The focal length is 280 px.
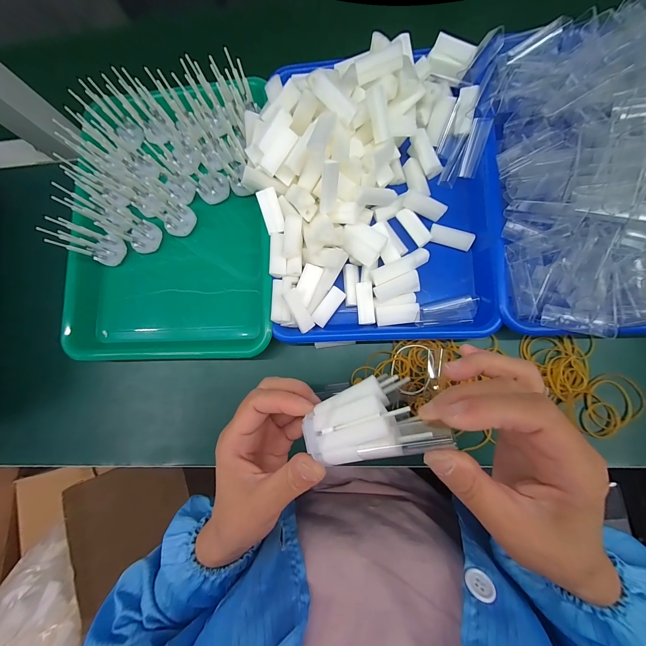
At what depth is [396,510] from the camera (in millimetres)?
298

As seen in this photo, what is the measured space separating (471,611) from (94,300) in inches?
18.42

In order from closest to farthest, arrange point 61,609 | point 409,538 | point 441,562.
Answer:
point 441,562
point 409,538
point 61,609

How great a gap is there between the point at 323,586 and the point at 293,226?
1.032ft

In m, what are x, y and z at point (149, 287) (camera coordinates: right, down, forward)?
(-0.251, -0.051, 0.405)

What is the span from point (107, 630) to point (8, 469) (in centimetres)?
49.8

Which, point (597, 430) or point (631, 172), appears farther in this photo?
point (597, 430)

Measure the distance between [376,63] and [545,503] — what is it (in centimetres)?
37.4

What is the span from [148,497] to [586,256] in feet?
2.25

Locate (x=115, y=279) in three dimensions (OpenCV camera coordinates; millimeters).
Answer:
(-268, -57, 361)

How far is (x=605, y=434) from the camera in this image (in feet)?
0.92

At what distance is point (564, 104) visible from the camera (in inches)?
10.62

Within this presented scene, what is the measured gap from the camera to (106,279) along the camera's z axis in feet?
1.16

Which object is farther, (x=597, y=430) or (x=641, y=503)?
(x=641, y=503)

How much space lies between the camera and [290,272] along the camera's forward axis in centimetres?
30.0

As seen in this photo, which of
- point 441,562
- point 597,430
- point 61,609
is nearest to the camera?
point 441,562

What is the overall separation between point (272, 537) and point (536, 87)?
512 mm

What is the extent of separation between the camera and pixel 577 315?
0.860ft

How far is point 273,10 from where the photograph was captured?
57.9 centimetres

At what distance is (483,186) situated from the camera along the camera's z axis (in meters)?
0.30

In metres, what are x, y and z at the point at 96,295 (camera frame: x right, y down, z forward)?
(-0.280, -0.034, 0.346)

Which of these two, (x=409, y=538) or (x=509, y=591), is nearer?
(x=509, y=591)

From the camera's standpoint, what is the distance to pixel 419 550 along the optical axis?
24.1 centimetres
